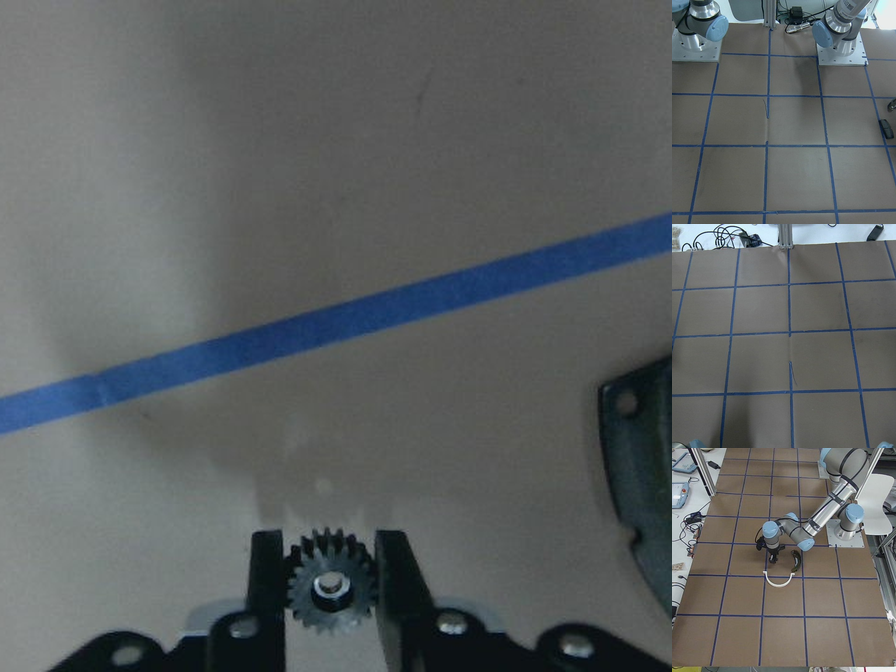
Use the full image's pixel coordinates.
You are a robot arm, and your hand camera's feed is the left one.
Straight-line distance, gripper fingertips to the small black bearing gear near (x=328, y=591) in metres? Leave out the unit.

0.012

